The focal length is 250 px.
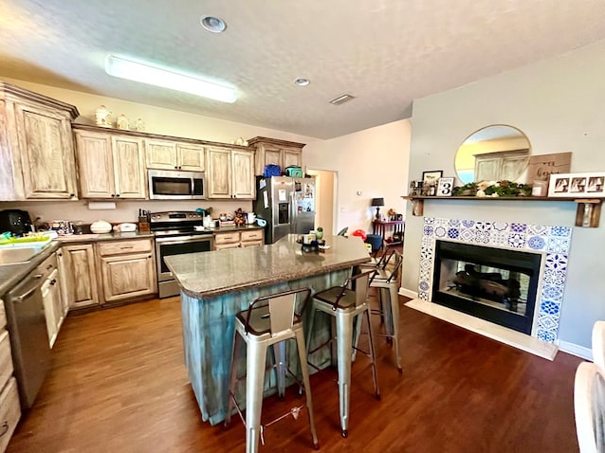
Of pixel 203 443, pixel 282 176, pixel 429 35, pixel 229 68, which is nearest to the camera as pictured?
pixel 203 443

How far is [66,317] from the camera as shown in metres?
2.92

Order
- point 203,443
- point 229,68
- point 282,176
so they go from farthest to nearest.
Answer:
point 282,176 → point 229,68 → point 203,443

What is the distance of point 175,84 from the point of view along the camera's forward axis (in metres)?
2.81

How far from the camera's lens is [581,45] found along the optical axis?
2190mm

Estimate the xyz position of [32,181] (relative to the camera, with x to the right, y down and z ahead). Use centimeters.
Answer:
(-279, -47, 262)

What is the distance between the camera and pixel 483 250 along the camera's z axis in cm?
291

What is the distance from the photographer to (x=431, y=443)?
1.52m

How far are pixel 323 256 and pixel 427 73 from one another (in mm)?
2224

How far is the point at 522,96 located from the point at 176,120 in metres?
4.43

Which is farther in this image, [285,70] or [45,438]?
[285,70]

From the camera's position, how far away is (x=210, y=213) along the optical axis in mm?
4387

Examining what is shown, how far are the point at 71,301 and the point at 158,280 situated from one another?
893 mm

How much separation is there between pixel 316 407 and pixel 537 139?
10.4 feet

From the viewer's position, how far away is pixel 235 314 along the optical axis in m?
1.62

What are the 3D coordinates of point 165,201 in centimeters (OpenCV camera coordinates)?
(-212, -39, 393)

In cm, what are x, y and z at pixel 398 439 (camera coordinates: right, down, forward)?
(59, 130, 154)

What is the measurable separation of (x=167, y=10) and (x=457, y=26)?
2100 mm

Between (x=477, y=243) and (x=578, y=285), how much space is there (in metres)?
0.87

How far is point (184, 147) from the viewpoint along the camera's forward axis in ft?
12.4

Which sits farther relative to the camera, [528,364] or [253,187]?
[253,187]

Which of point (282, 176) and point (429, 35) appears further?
point (282, 176)

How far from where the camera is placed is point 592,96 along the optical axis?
2.21 meters
